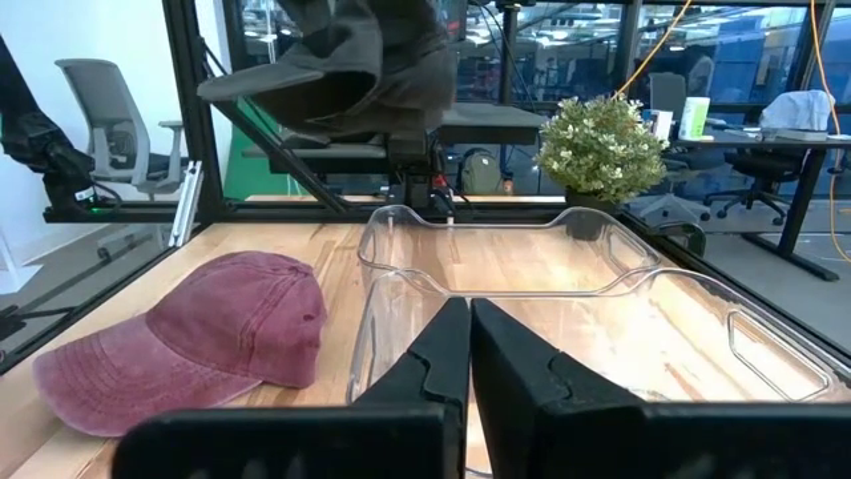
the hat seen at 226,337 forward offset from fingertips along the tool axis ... 0.21 m
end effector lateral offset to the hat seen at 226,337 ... Left: 0.18 m
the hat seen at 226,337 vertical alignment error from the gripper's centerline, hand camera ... Down: 0.14 m
